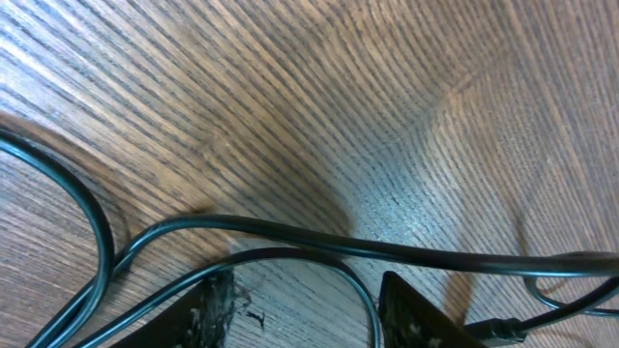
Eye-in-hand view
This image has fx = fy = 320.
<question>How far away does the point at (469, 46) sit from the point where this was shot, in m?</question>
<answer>0.083 m</answer>
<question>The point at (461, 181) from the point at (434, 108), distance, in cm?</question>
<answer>3.0 cm</answer>
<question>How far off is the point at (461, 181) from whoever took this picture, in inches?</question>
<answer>4.1 in</answer>
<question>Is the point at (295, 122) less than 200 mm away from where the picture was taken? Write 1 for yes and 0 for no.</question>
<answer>1</answer>
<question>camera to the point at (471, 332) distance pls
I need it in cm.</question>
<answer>13.4 cm</answer>
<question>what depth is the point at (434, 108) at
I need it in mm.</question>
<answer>89 mm</answer>
